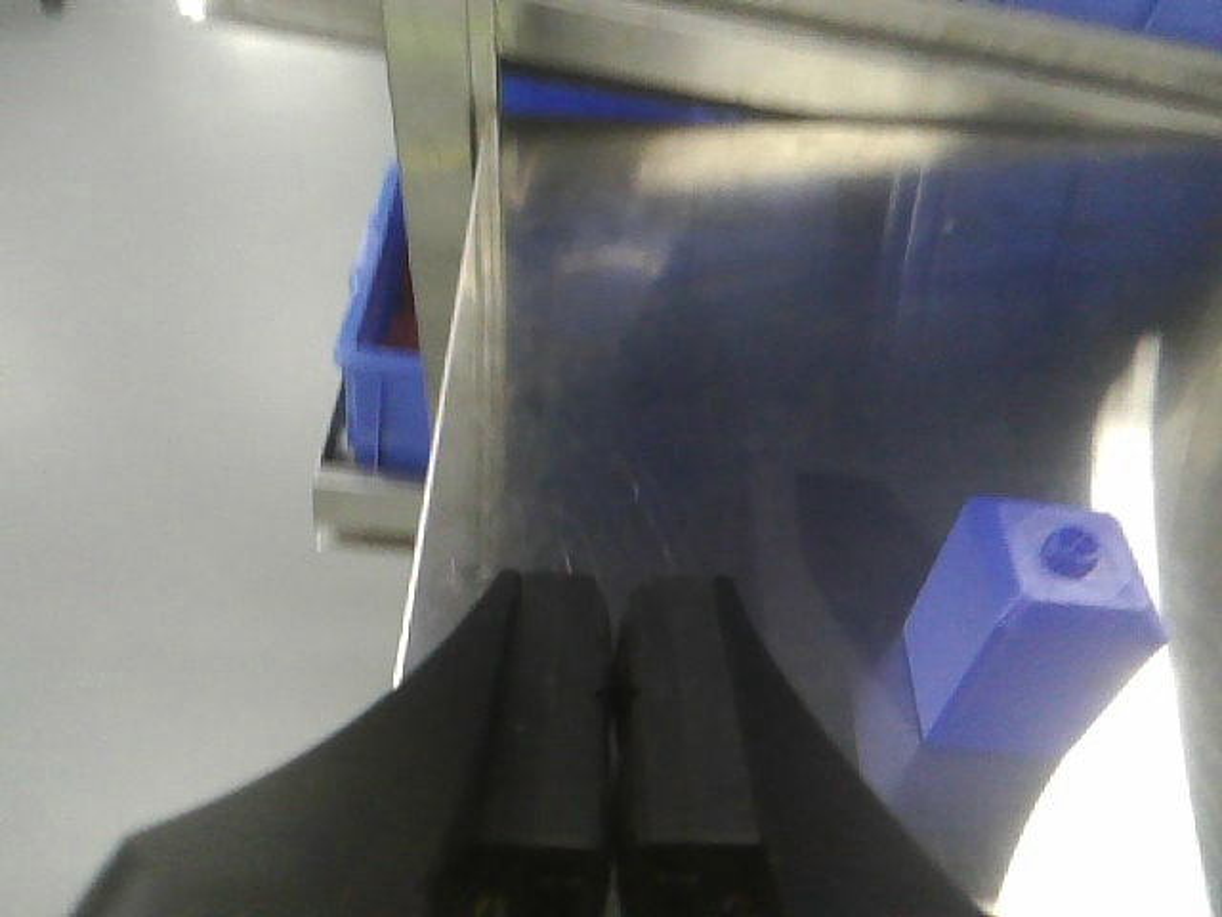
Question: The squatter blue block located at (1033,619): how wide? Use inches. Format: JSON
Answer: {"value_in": 2.9}

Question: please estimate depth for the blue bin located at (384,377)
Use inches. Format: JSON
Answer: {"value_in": 32.7}

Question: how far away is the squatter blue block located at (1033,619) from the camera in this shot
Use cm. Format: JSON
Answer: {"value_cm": 24.8}

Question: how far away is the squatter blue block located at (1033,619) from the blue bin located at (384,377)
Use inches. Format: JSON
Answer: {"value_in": 25.9}

